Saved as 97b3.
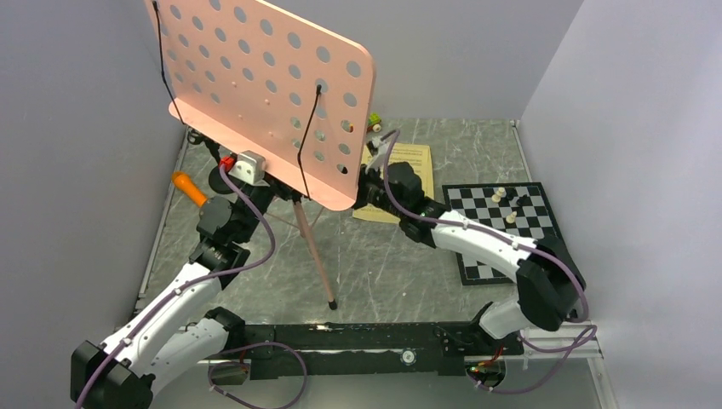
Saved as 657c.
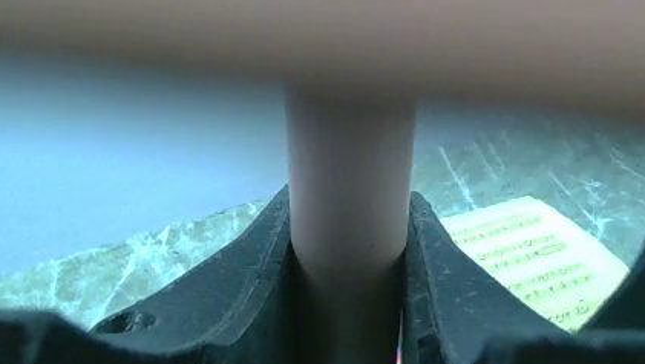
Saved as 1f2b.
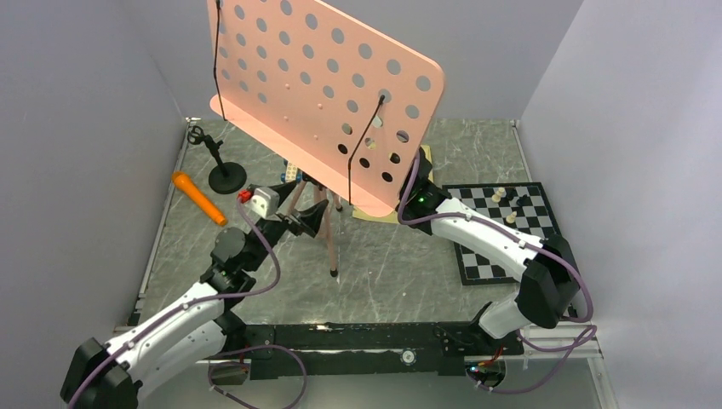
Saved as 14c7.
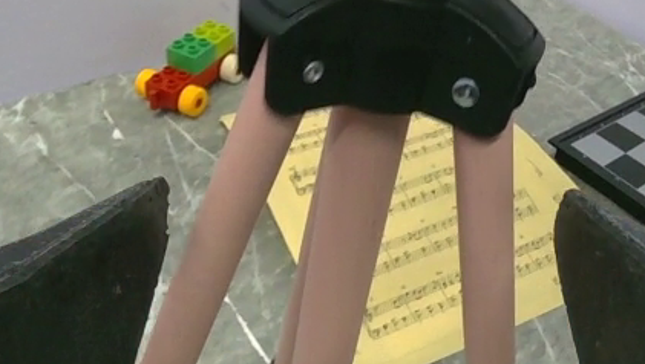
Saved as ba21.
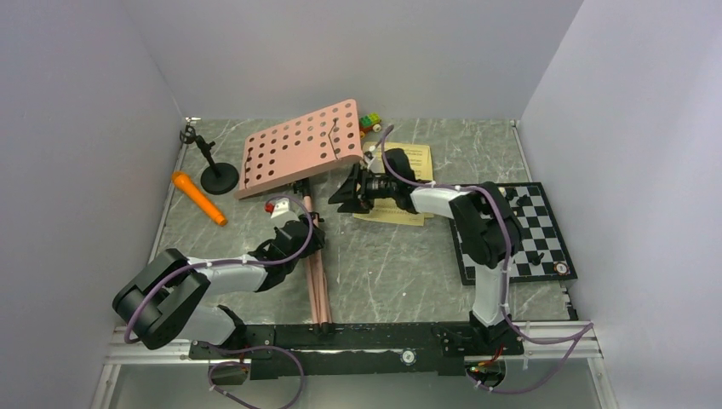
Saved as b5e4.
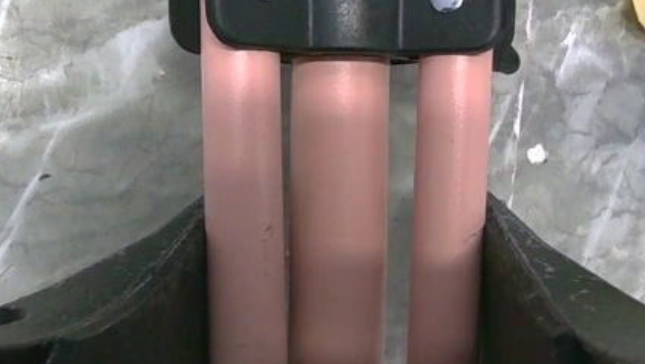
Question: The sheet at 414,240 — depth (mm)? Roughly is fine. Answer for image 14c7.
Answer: approximately 488mm

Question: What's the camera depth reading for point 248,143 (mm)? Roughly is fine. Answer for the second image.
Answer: approximately 684mm

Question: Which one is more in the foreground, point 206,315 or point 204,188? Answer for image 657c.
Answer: point 206,315

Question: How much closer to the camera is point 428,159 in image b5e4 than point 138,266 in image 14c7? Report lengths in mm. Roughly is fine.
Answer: 23mm

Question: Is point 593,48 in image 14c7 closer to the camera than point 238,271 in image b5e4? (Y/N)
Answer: N

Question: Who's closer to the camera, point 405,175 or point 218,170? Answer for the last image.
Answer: point 218,170

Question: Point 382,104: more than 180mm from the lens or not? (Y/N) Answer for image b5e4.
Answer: N

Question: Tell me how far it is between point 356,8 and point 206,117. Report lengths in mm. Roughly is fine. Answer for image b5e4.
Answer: approximately 31mm

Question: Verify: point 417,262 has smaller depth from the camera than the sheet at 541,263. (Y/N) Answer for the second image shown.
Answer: Y

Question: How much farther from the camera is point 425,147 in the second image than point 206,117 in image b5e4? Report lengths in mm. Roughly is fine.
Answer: 683mm

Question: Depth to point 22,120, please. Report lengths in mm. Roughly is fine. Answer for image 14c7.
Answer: approximately 592mm

